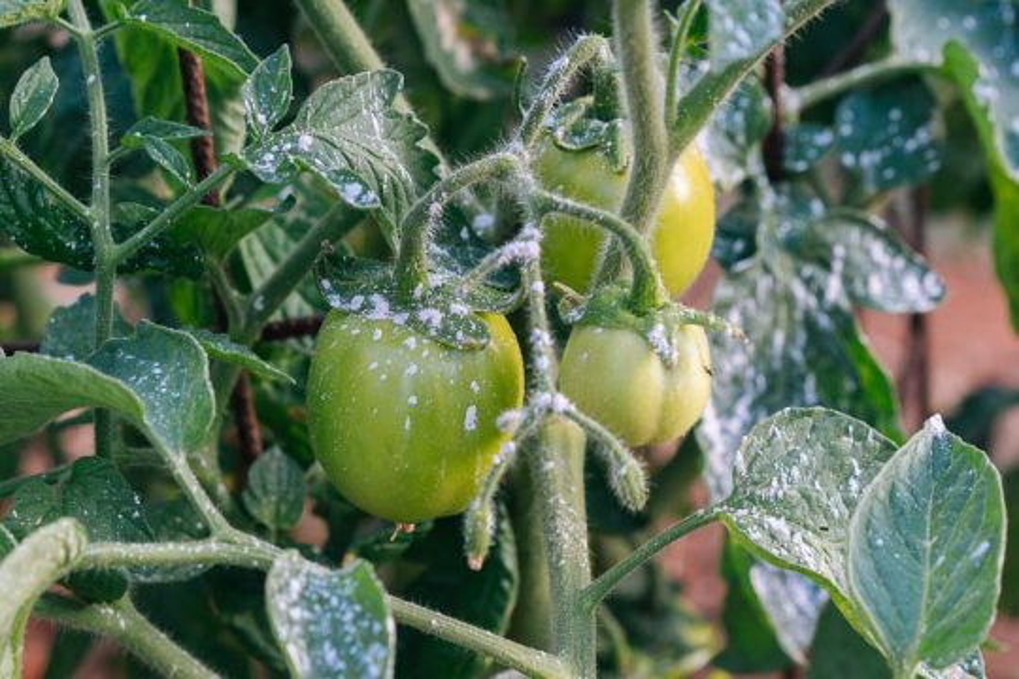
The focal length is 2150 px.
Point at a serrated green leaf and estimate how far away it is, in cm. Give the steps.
Position in the image: (785, 359)
Edges: (706, 474), (842, 289)
Span in pixels = √((842 - 706)² + (474 - 289)²) = 230 px
Physical span ≈ 7.8 cm
Distance = focal length × physical span / span in pixels = 2150 × 7.8 / 230 = 72.9 cm
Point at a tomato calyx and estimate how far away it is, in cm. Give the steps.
Position in the image: (417, 308)
Edges: (316, 276), (512, 308)
Span in pixels = √((512 - 316)² + (308 - 276)²) = 199 px
Physical span ≈ 5.2 cm
Distance = focal length × physical span / span in pixels = 2150 × 5.2 / 199 = 56.2 cm
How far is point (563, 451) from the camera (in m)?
0.586
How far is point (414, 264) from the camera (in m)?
0.549
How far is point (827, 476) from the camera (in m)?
0.544
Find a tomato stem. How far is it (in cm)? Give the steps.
Position in the image: (433, 212)
Edges: (395, 278), (493, 153)
Span in pixels = √((493 - 395)² + (278 - 153)²) = 159 px
Physical span ≈ 3.9 cm
Distance = focal length × physical span / span in pixels = 2150 × 3.9 / 159 = 52.7 cm
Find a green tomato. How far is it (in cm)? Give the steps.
Position in the image: (408, 414)
Edges: (308, 410), (517, 406)
Span in pixels = √((517 - 308)² + (410 - 406)²) = 209 px
Physical span ≈ 5.4 cm
Distance = focal length × physical span / span in pixels = 2150 × 5.4 / 209 = 55.6 cm
